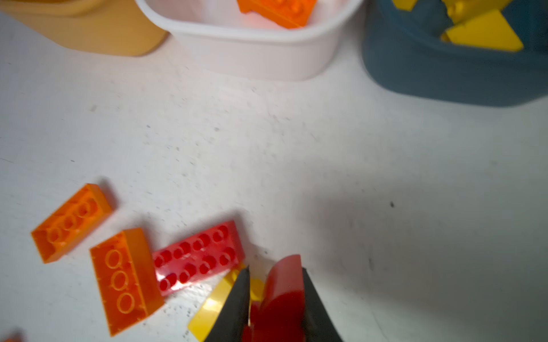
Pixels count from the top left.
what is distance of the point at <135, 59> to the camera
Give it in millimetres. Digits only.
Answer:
205
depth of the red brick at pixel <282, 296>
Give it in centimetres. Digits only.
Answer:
6.8
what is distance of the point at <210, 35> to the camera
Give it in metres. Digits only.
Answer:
0.122
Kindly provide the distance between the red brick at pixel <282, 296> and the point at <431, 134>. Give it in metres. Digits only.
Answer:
0.173
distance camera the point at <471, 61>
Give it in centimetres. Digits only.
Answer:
10.5
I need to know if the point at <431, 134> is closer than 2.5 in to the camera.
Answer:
no
